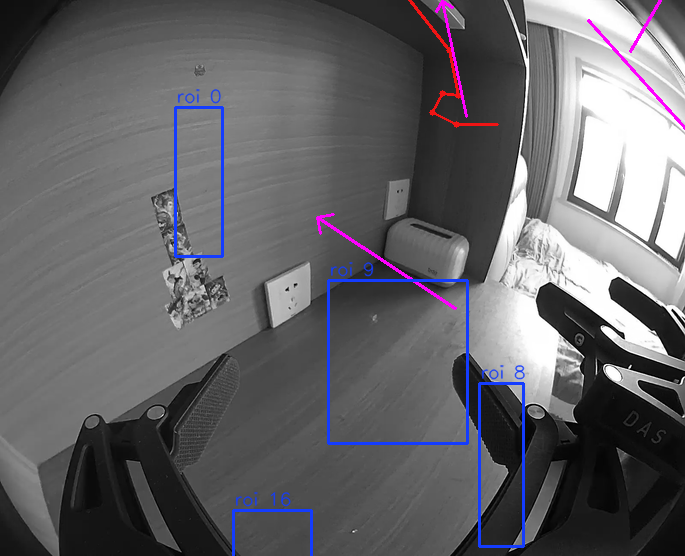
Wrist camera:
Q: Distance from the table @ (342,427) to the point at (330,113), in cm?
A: 41.4 centimeters
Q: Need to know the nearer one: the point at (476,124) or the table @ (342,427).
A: the table @ (342,427)
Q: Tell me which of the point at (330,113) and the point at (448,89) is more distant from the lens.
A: the point at (448,89)
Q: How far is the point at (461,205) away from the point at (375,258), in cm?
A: 23.1 centimeters
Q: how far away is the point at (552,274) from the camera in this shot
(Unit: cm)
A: 116.4 centimeters
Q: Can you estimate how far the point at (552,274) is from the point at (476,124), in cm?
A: 122.8 centimeters
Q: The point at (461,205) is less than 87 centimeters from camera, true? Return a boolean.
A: true
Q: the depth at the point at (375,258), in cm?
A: 58.6 centimeters
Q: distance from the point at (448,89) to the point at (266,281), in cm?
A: 53.1 centimeters
